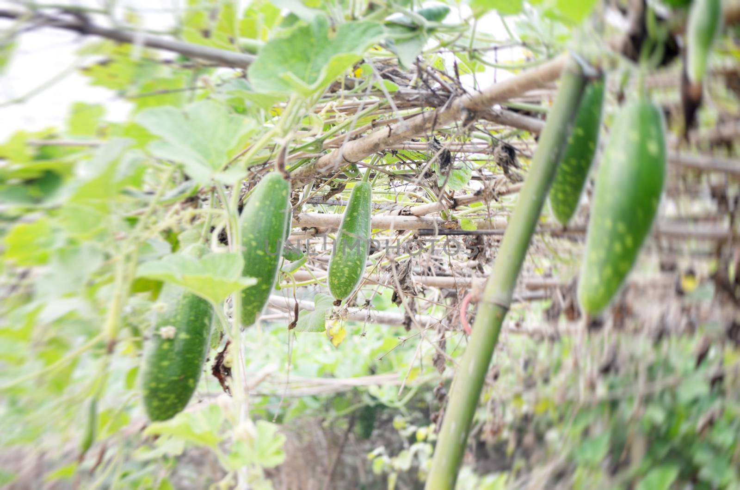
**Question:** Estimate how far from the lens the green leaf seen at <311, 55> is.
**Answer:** about 83.2 cm

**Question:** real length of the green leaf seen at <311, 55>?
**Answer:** about 17.2 cm

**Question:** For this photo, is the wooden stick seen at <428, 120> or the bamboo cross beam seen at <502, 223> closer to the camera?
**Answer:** the wooden stick

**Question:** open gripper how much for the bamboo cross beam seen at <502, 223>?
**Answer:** about 3.7 cm

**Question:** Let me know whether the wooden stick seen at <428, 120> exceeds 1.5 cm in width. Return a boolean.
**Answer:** true

